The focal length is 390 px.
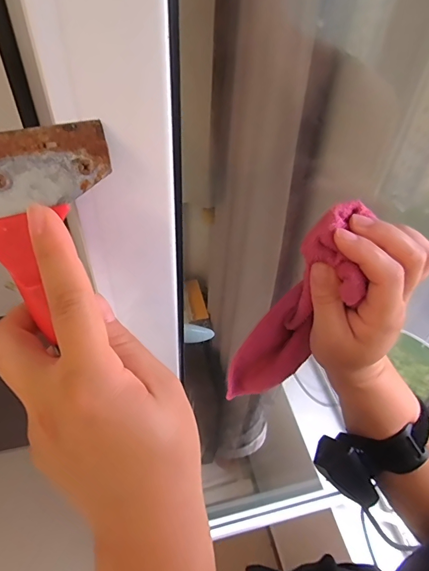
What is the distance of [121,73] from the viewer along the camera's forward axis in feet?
0.53

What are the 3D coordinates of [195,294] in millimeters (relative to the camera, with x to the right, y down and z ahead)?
(-76, 37, 1577)

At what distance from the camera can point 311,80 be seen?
691 mm

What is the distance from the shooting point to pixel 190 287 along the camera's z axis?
1.59 metres

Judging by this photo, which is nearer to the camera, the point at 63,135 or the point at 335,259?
the point at 63,135

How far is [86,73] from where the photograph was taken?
15.7cm

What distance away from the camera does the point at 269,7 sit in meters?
0.66

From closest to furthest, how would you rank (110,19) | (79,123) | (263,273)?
(110,19), (79,123), (263,273)

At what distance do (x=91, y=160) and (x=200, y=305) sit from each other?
1392 millimetres

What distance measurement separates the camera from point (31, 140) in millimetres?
168

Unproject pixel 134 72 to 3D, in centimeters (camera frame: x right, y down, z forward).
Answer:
(-3.3, -8.7, 16.1)

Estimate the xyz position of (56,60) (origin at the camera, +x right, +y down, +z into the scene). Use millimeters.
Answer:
(-60, -86, 151)

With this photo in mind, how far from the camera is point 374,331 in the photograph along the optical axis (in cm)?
26.7

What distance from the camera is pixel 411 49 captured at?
78.2 cm

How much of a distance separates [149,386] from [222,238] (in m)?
1.09

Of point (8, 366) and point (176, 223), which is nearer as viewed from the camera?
point (8, 366)

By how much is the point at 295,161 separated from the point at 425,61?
0.33m

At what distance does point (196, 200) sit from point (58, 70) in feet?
3.57

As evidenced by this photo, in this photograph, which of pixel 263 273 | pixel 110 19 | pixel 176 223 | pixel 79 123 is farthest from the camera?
pixel 263 273

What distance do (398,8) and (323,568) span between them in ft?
2.96

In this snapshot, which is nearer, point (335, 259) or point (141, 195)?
point (141, 195)

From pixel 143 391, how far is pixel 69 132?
11.6cm

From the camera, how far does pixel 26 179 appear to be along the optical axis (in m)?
0.17
